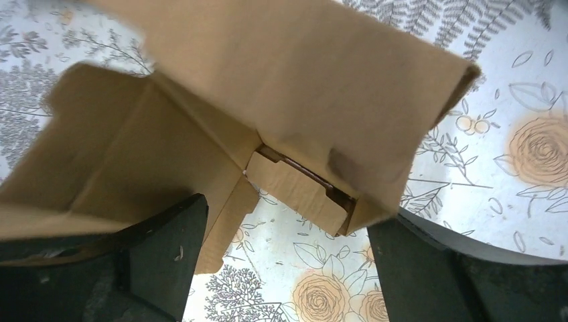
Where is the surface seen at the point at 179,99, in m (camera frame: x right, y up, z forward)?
(-0.037, 0.022, 0.100)

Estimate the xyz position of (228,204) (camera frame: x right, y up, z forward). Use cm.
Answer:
(-3.8, -2.6, 18.6)

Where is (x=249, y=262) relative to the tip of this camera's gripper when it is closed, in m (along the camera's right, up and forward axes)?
(-0.027, -0.056, 0.069)

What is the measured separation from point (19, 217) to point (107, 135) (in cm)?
3.0

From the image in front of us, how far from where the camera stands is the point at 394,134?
71 mm

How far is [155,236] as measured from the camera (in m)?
0.092

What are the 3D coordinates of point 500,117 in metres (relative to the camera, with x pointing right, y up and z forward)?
(0.133, 0.029, 0.178)

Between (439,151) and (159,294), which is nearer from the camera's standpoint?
(159,294)

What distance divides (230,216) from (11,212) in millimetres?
132

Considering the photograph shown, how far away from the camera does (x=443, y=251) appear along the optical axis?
75mm

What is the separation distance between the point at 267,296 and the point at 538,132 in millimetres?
207

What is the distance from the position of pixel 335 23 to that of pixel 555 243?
0.637 feet

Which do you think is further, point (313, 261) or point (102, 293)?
point (313, 261)

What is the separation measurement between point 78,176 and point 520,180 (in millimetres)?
222

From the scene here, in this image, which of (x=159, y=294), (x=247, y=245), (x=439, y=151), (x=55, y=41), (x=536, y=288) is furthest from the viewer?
(x=55, y=41)

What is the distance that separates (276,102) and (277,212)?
0.147m

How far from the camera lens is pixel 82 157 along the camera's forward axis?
0.260ft

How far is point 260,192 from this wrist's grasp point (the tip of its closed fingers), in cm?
7.0

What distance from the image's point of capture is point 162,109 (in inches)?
3.82

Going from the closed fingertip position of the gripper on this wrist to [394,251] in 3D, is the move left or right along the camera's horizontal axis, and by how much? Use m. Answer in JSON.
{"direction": "right", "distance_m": 0.041}

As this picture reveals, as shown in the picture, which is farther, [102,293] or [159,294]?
[159,294]

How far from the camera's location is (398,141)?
70 mm

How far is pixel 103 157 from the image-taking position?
85mm

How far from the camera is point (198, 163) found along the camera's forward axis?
5.17 inches

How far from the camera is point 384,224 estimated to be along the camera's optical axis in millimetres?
121

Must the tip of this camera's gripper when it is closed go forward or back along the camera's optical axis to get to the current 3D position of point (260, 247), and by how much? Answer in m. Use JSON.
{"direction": "forward", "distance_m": 0.067}

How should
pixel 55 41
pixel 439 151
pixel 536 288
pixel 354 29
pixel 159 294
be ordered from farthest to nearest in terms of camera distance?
pixel 55 41 → pixel 439 151 → pixel 159 294 → pixel 354 29 → pixel 536 288
